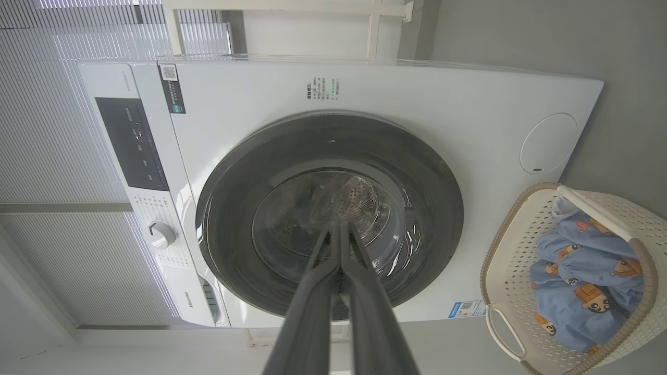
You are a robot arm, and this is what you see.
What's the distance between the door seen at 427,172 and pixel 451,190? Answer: about 5.8 cm
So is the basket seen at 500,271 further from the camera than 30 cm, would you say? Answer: yes
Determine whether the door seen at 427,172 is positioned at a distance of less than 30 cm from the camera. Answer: no
